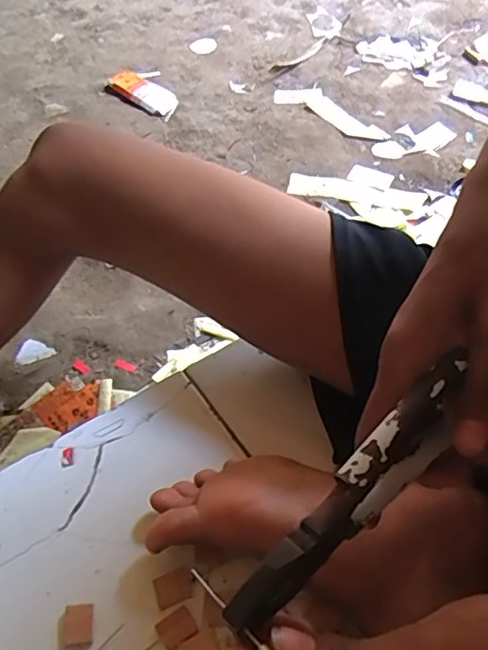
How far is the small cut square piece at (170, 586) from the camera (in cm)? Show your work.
Endpoints: (155, 595), (192, 579)
Real size: about 2.8 cm
Size in the image = sqrt((192 - 155)^2 + (595 - 579)^2) = 40 px
Focal length: about 580 px
Depth = focal length * real size / size in the image = 580 * 2.8 / 40 = 40.6 cm
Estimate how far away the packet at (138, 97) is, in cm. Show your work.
Endpoints: (109, 77), (175, 112)
Real size: about 12.4 cm
Size in the image = sqrt((175 - 109)^2 + (112 - 77)^2) = 75 px
Depth = focal length * real size / size in the image = 580 * 12.4 / 75 = 95.9 cm
